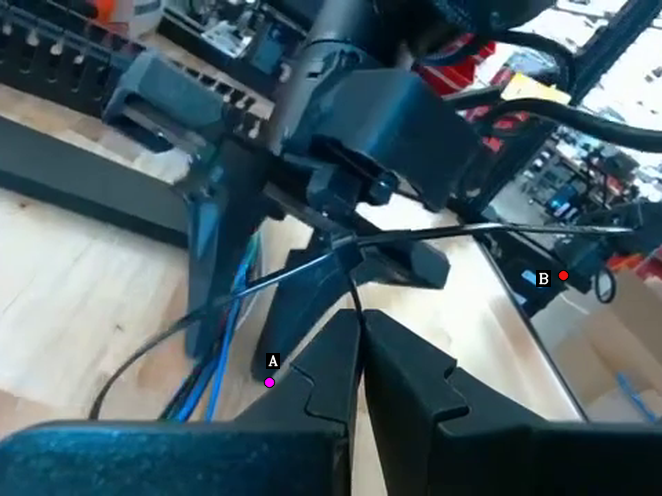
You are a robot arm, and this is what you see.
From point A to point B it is 63.9 centimetres.
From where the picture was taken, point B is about 71.0 centimetres away.
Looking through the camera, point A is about 20.6 centimetres away.
